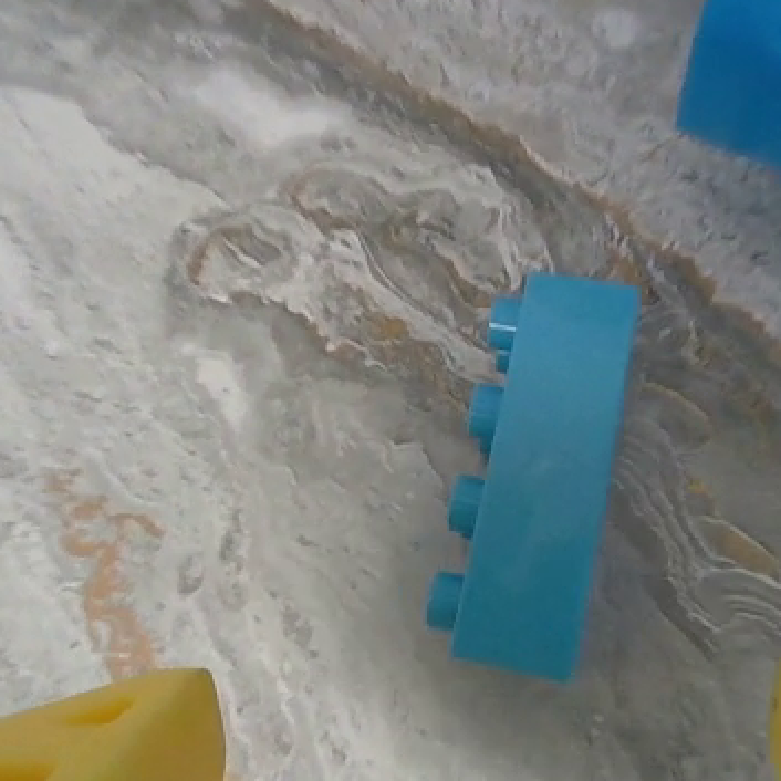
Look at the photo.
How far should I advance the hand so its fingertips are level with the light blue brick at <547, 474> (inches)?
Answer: Around 1.8 inches
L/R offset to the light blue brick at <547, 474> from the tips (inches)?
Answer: Right by 0.3 inches
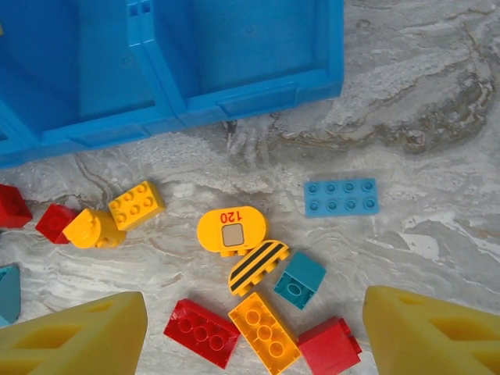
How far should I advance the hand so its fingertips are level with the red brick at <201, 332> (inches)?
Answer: Around 4.8 inches
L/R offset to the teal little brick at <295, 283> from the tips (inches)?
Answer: Right by 1.5 inches
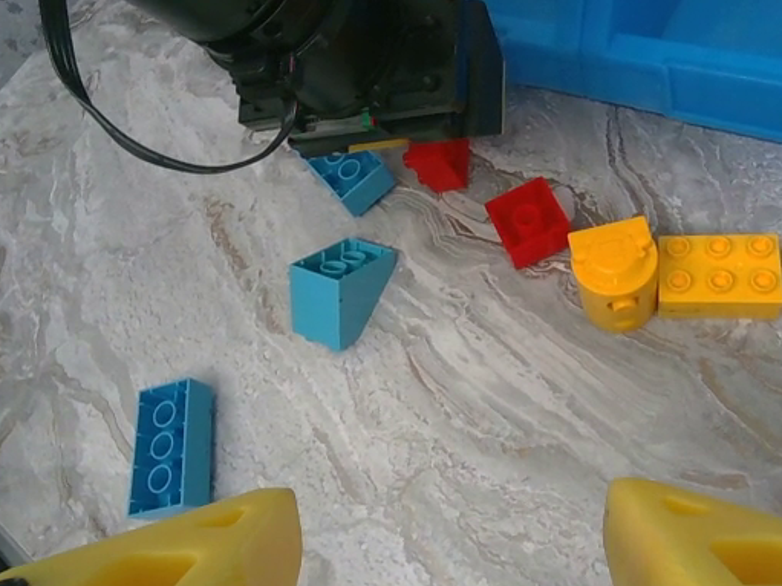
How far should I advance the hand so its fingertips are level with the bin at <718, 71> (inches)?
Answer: Around 7.6 inches
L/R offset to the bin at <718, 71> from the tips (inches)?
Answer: Right by 4.5 inches
